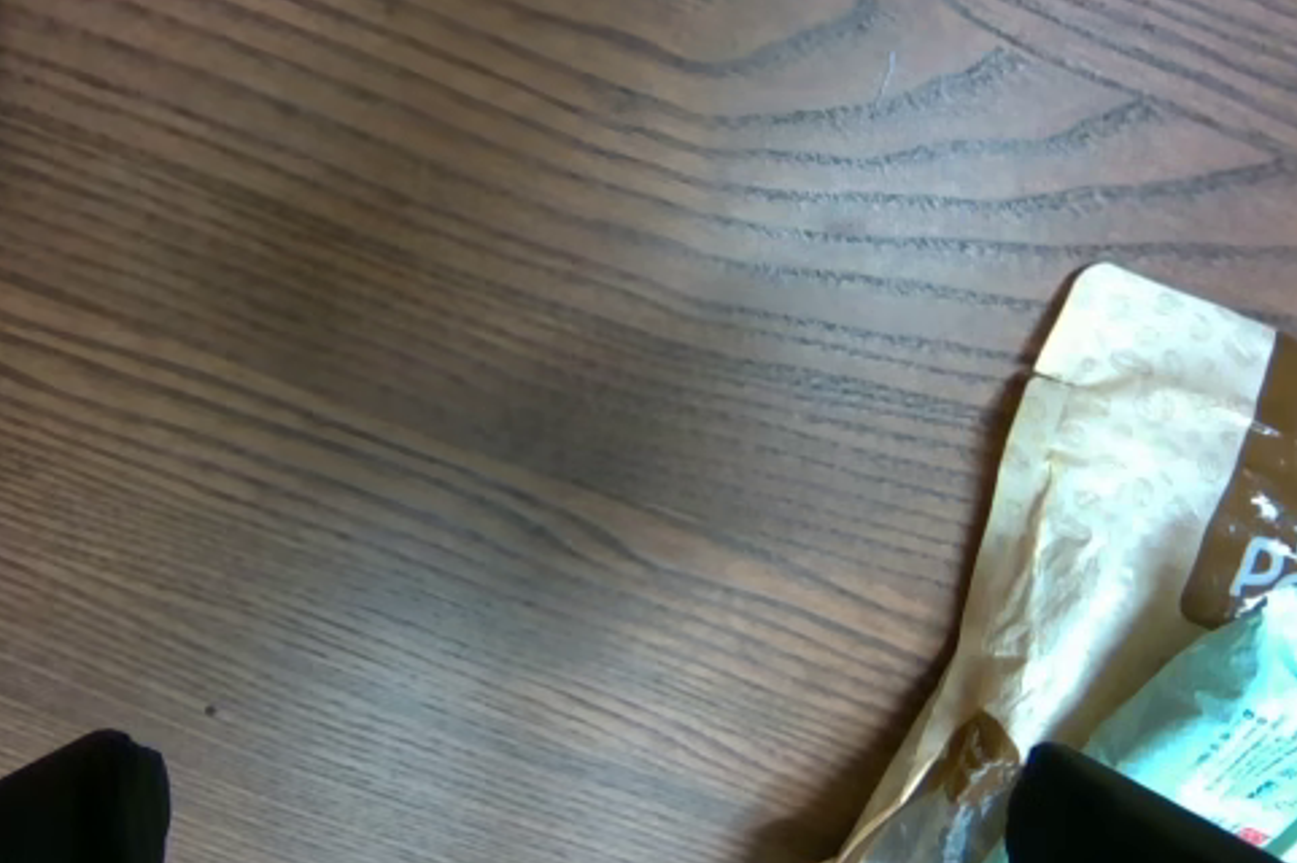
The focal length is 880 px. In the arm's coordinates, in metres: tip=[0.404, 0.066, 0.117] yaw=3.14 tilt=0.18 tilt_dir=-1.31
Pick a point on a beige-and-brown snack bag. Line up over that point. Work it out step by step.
Beige-and-brown snack bag: at (1214, 473)
Spot straight below the gripper: (595, 471)
Offset right in the picture ~ 0.134 m
Offset up in the picture ~ 0.008 m
Picture right, in the arm's axes = (cos(yaw), sin(yaw)) = (cos(3.14), sin(3.14)) = (-1.000, 0.002)
Picture up, in the arm's axes = (-sin(yaw), cos(yaw)) = (-0.002, -1.000)
Move = offset right * picture right + offset up * picture up = 0.134 * (-1.000, 0.002) + 0.008 * (-0.002, -1.000) = (-0.134, -0.008) m
Target = tip + move = (0.404, 0.066) + (-0.134, -0.008) = (0.270, 0.058) m
Distance to move = sqrt((-0.134)**2 + (-0.008)**2) = 0.134 m
Lined up already (within 0.02 m)? 0.134 >= 0.02, so no
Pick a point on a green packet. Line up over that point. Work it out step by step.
Green packet: at (1263, 737)
Spot straight below the gripper: (595, 471)
Offset right in the picture ~ 0.124 m
Offset up in the picture ~ -0.031 m
Picture right, in the arm's axes = (cos(yaw), sin(yaw)) = (cos(3.14), sin(3.14)) = (-1.000, 0.002)
Picture up, in the arm's axes = (-sin(yaw), cos(yaw)) = (-0.002, -1.000)
Move = offset right * picture right + offset up * picture up = 0.124 * (-1.000, 0.002) + (-0.031) * (-0.002, -1.000) = (-0.124, 0.031) m
Target = tip + move = (0.404, 0.066) + (-0.124, 0.031) = (0.280, 0.097) m
Distance to move = sqrt((-0.124)**2 + 0.031**2) = 0.128 m
Lined up already (within 0.02 m)? 0.128 >= 0.02, so no
